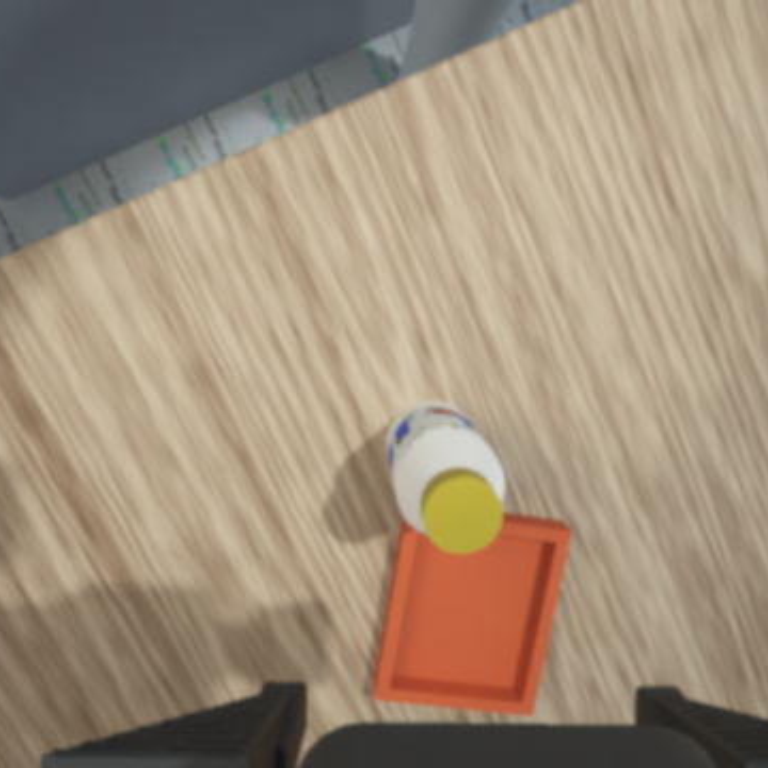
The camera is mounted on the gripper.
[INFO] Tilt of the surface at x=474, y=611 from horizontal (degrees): 0°
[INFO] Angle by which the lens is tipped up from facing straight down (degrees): 10°
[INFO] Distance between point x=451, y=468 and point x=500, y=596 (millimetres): 145 mm
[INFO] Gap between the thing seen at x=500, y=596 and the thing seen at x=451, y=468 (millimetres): 9 mm
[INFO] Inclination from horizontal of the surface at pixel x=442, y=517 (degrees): 0°
